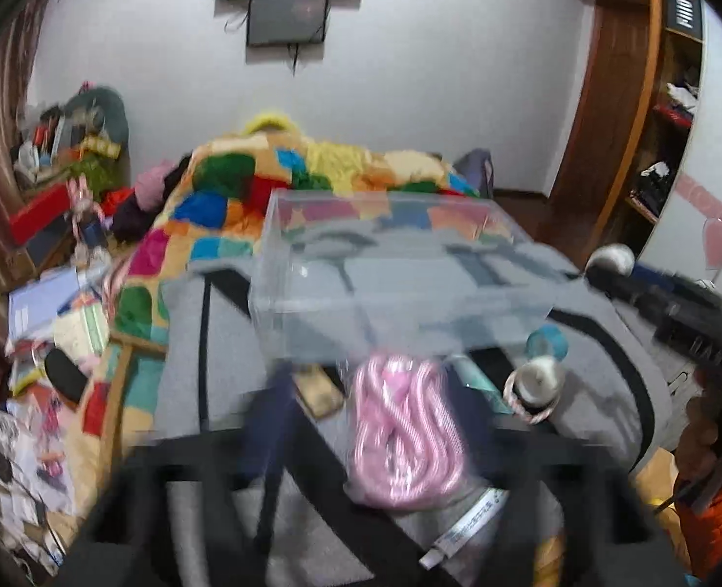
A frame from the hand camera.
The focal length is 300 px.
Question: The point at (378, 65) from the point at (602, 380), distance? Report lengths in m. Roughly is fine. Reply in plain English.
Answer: The point at (378, 65) and the point at (602, 380) are 1.72 meters apart.

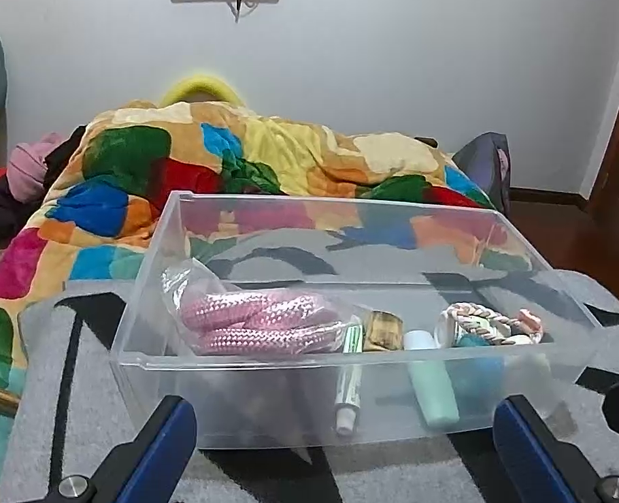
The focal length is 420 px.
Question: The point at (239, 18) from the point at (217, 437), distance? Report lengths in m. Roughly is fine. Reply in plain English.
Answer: The point at (239, 18) and the point at (217, 437) are 1.61 meters apart.

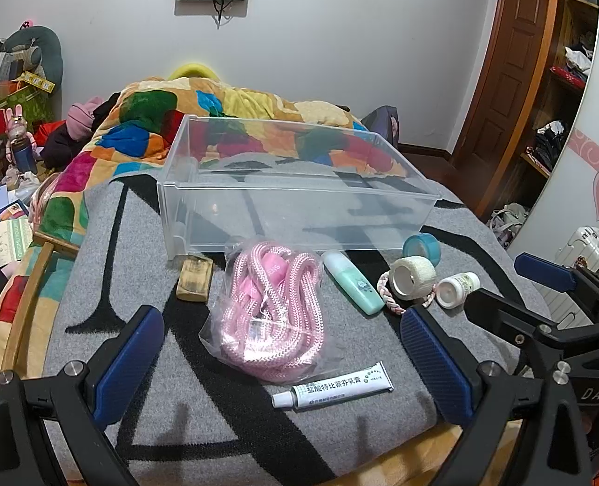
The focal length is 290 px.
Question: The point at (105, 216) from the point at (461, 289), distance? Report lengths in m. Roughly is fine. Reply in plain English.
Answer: The point at (105, 216) and the point at (461, 289) are 0.36 meters apart.

